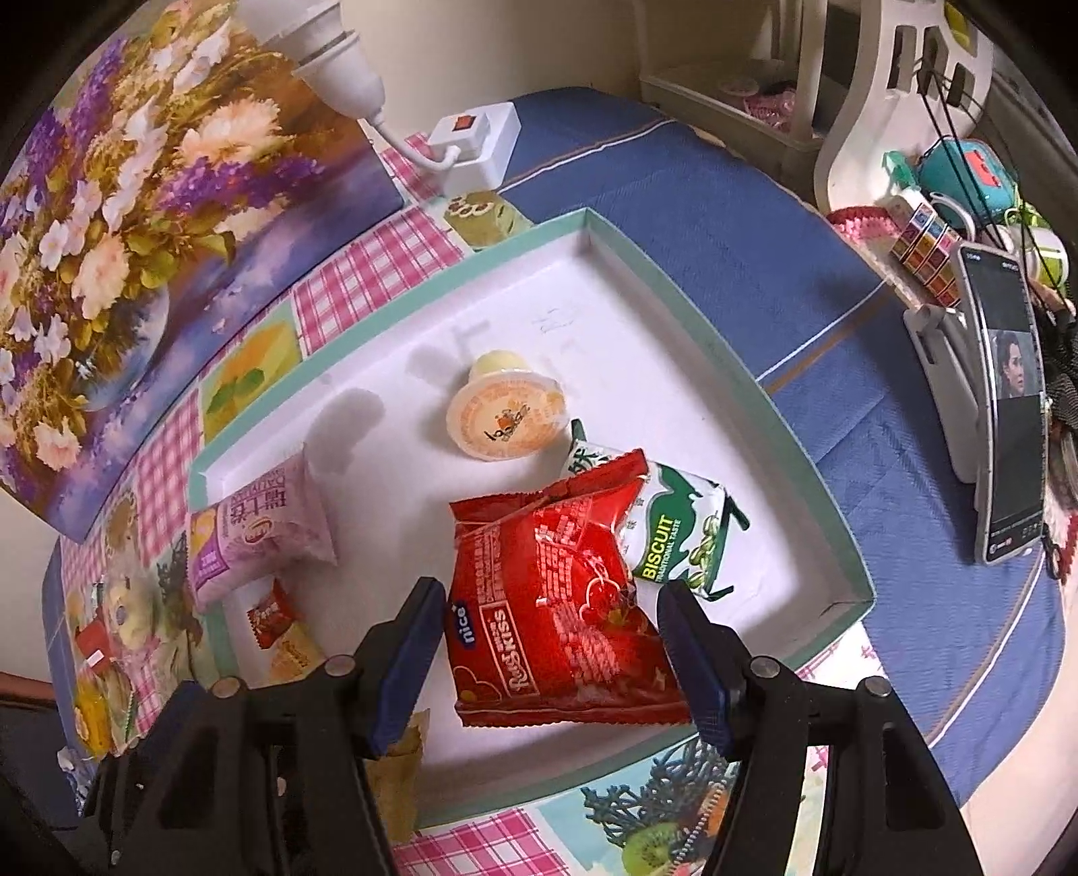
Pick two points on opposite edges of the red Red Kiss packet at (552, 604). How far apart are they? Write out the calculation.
Physical size: about 5.2 cm
Opposite edges: (444, 622), (635, 591)
Size in pixels = sqrt((635 - 444)^2 + (622 - 591)^2) = 193 px
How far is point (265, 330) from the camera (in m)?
0.254
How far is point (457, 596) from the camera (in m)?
0.106
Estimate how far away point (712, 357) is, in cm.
16.1
